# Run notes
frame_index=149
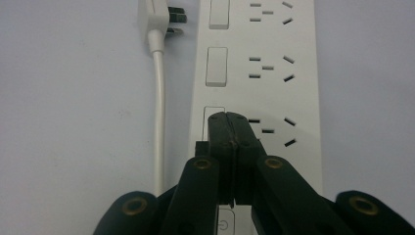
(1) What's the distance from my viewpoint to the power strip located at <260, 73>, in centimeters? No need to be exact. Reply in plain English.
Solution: In this image, the depth of the power strip located at <260, 73> is roughly 14 cm.
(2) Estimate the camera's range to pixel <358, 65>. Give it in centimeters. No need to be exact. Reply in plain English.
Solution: Measured from the camera, pixel <358, 65> is 17 cm away.
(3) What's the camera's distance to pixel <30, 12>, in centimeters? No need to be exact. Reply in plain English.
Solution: From where the picture was taken, pixel <30, 12> is about 20 cm away.
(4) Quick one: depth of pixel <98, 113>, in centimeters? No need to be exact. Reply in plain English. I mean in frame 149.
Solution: The photo places pixel <98, 113> at a depth of 17 cm.
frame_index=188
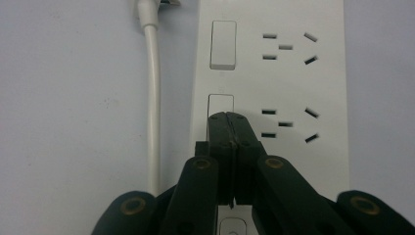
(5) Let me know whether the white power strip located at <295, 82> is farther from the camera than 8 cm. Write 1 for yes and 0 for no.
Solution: 1
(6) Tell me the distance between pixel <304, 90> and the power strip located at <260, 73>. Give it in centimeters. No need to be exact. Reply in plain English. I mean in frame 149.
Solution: The distance from pixel <304, 90> to the power strip located at <260, 73> is 3 cm.
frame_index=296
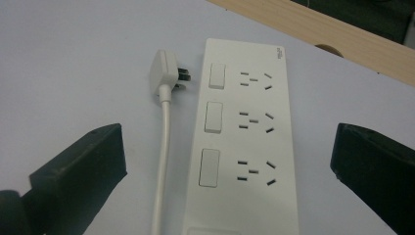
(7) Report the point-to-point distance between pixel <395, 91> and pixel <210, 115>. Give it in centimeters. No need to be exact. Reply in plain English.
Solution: The direct distance between pixel <395, 91> and pixel <210, 115> works out to 21 cm.
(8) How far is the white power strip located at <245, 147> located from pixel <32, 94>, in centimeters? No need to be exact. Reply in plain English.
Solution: Pixel <32, 94> lies at a distance from the white power strip located at <245, 147> of about 22 cm.
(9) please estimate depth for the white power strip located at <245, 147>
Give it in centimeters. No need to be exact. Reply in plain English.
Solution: The white power strip located at <245, 147> lies at roughly 18 cm from the camera.
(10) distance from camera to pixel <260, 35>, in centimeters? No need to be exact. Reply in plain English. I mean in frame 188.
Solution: Measured from the camera, pixel <260, 35> is 12 cm away.
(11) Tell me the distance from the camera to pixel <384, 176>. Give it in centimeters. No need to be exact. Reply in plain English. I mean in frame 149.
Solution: Along the camera's viewing axis, pixel <384, 176> is 15 cm out.
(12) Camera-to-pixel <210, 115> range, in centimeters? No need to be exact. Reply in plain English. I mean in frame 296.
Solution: In camera coordinates, pixel <210, 115> has a depth of 19 cm.
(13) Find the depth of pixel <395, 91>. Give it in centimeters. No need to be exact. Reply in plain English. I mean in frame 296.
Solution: The range from the camera to pixel <395, 91> is 24 cm.
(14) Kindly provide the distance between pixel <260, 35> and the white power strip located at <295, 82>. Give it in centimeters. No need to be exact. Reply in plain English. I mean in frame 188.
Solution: The estimated distance from the white power strip located at <295, 82> to pixel <260, 35> is 3 cm.
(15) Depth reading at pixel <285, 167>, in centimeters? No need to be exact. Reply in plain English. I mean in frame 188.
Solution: The camera sees pixel <285, 167> at a depth of 7 cm.
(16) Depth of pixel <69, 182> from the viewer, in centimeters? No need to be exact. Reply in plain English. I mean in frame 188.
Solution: Along the camera's viewing axis, pixel <69, 182> is 14 cm out.
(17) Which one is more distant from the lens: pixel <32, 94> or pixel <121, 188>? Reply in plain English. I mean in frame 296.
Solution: Of pixel <32, 94> and pixel <121, 188>, the one with the larger depth is pixel <32, 94>.
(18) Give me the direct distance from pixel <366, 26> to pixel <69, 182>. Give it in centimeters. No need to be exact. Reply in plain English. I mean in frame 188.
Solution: In the real scene, pixel <366, 26> and pixel <69, 182> are separated by 22 cm, point to point.
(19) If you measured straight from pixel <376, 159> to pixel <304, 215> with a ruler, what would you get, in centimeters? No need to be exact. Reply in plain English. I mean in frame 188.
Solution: The segment joining pixel <376, 159> and pixel <304, 215> has a length of 12 cm.
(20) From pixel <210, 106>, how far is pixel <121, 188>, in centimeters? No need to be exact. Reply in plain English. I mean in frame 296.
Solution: The distance from pixel <210, 106> to pixel <121, 188> is 10 cm.
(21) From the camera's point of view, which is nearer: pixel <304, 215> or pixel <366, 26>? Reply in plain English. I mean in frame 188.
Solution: The nearer to the camera, of pixel <304, 215> and pixel <366, 26>, is pixel <304, 215>.
